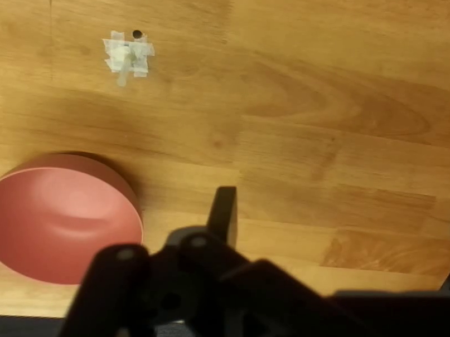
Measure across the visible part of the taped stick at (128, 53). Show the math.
Actual size ≈ 5.1 cm
Endpoints: (106, 63), (151, 43)
Size in the image = √((151 - 106)² + (63 - 43)²) = 49 px
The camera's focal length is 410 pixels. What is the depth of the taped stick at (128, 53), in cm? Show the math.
Distance = focal length · actual size / size in the image = 410 · 5.1 / 49 = 42.7 cm
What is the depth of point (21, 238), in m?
0.480
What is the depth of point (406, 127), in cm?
50.6
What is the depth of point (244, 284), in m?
0.090
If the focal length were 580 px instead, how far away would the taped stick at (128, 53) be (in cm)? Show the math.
Distance = focal length · actual size / size in the image = 580 · 5.1 / 49 = 60.4 cm
